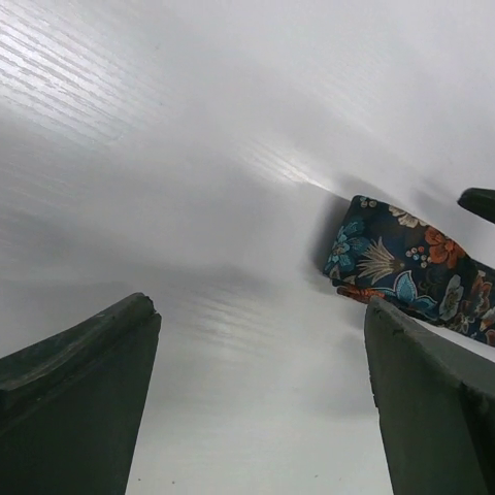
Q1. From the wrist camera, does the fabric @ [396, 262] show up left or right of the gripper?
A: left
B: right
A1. B

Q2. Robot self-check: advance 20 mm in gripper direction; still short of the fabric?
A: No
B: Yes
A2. B

